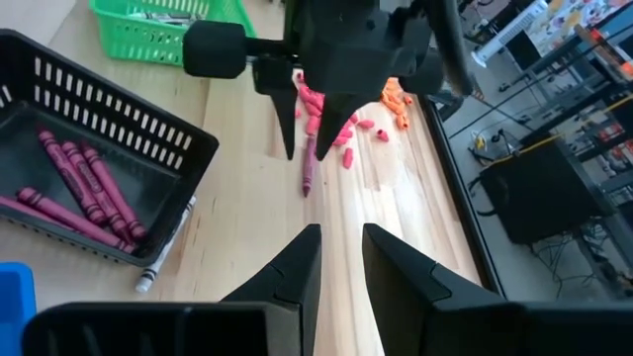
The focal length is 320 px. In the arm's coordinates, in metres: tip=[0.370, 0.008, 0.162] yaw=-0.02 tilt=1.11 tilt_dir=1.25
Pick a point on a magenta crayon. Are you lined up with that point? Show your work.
Magenta crayon: at (30, 197)
Where the gripper would land if it went straight down: (207, 335)
Gap right in the image ≈ -0.134 m
Gap up in the image ≈ 0.065 m
Image right, in the arm's axes = (cos(yaw), sin(yaw)) = (cos(-0.02), sin(-0.02)) = (1.000, -0.020)
Image up, in the arm's axes = (-sin(yaw), cos(yaw)) = (0.020, 1.000)
Move = gap right · image right + gap up · image up = -0.134 · (1.000, -0.020) + 0.065 · (0.020, 1.000) = (-0.133, 0.068) m
New position = tip + move = (0.370, 0.008) + (-0.133, 0.068) = (0.237, 0.076) m
Length of the move = √((-0.133)² + 0.068²) = 0.149 m
Lined up (within 0.02 m)? 0.149 ≥ 0.02, so no
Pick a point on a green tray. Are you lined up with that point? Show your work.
Green tray: at (143, 40)
Where the gripper would land if it went straight down: (207, 335)
Gap right in the image ≈ -0.122 m
Gap up in the image ≈ 0.235 m
Image right, in the arm's axes = (cos(yaw), sin(yaw)) = (cos(-0.02), sin(-0.02)) = (1.000, -0.020)
Image up, in the arm's axes = (-sin(yaw), cos(yaw)) = (0.020, 1.000)
Move = gap right · image right + gap up · image up = -0.122 · (1.000, -0.020) + 0.235 · (0.020, 1.000) = (-0.117, 0.237) m
New position = tip + move = (0.370, 0.008) + (-0.117, 0.237) = (0.253, 0.245) m
Length of the move = √((-0.117)² + 0.237²) = 0.264 m
Lined up (within 0.02 m)? 0.264 ≥ 0.02, so no
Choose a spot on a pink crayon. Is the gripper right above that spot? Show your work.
Pink crayon: at (75, 184)
Where the gripper would land if it went straight down: (207, 335)
Gap right in the image ≈ -0.116 m
Gap up in the image ≈ 0.085 m
Image right, in the arm's axes = (cos(yaw), sin(yaw)) = (cos(-0.02), sin(-0.02)) = (1.000, -0.020)
Image up, in the arm's axes = (-sin(yaw), cos(yaw)) = (0.020, 1.000)
Move = gap right · image right + gap up · image up = -0.116 · (1.000, -0.020) + 0.085 · (0.020, 1.000) = (-0.114, 0.087) m
New position = tip + move = (0.370, 0.008) + (-0.114, 0.087) = (0.256, 0.095) m
Length of the move = √((-0.114)² + 0.087²) = 0.143 m
Lined up (within 0.02 m)? 0.143 ≥ 0.02, so no
